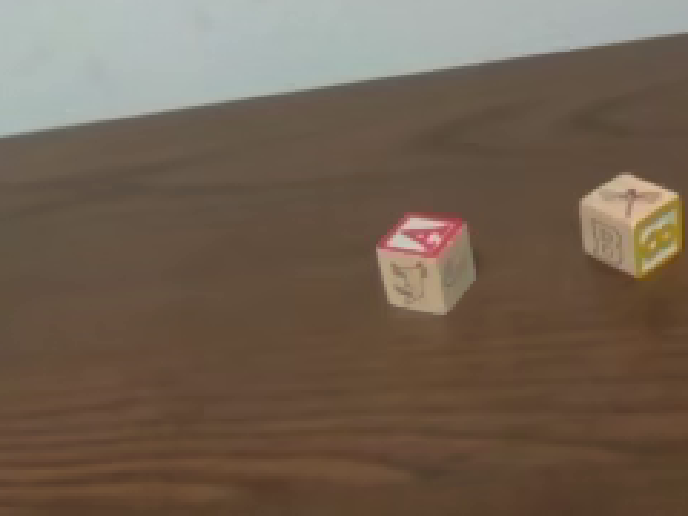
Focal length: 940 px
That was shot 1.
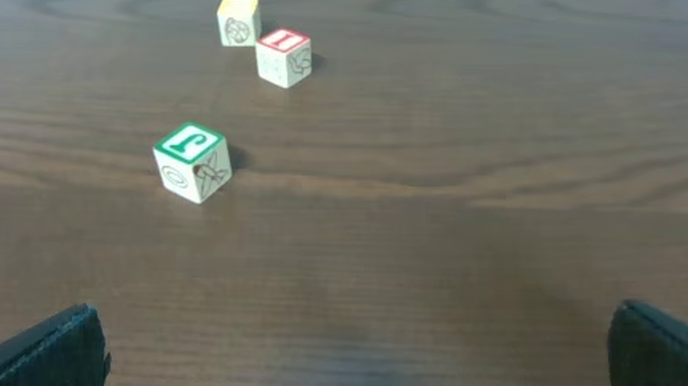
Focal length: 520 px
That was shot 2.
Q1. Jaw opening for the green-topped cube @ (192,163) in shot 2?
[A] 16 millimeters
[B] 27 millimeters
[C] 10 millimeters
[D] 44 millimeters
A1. [D]

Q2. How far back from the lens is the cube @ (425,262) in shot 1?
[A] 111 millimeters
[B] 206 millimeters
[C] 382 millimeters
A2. [C]

